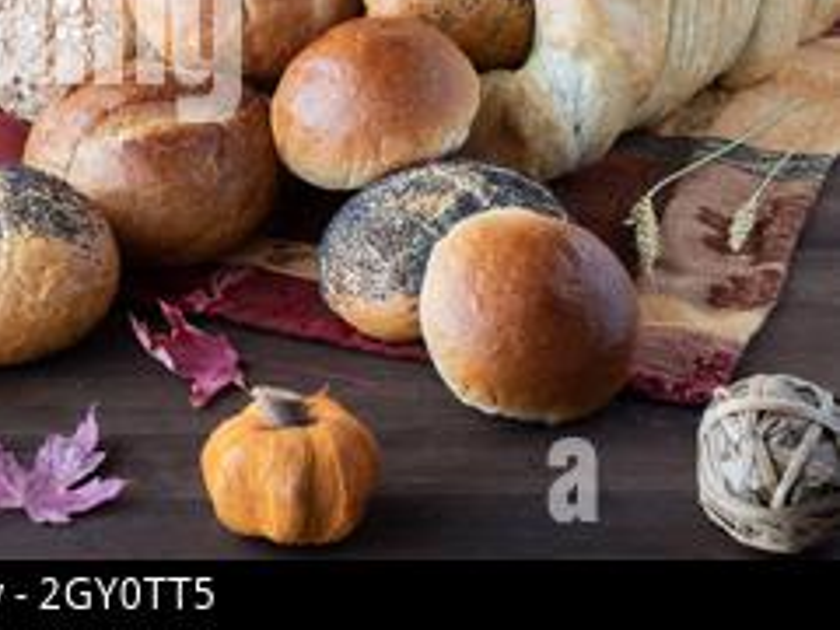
Question: What is the true 3D distance from the round bread roll located at 162,166 to the point at 453,190?
Options: 0.6 feet | 0.4 feet
Answer: 0.4 feet

Question: Guess how far the point at 320,292 is from the lens.
Options: 10.0 feet | 20.4 feet | 2.4 feet | 4.9 feet
Answer: 4.9 feet

Question: I'd like to know the distance between the point at 761,351 and the point at 320,292.
Options: 2.1 feet | 0.9 feet | 0.6 feet | 1.4 feet
Answer: 0.6 feet

